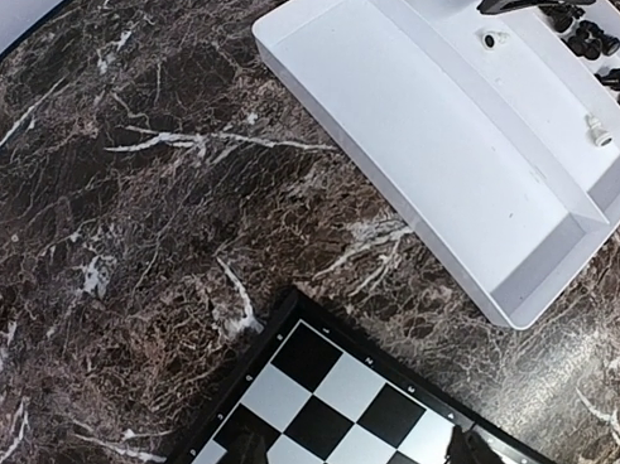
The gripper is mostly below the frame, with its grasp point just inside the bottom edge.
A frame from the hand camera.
camera to the white tray located at <469, 134> distance pls
(Unit: inches)
Approximately 12 inches

Is the white tray located at <469, 134> left or right of the gripper, and by how much, in inches?
3 inches to the right

Please report the up or down distance, in the wrist camera image, between the gripper's pointing line and the white tray located at <469, 134>. (Unit: inches)
1 inch up

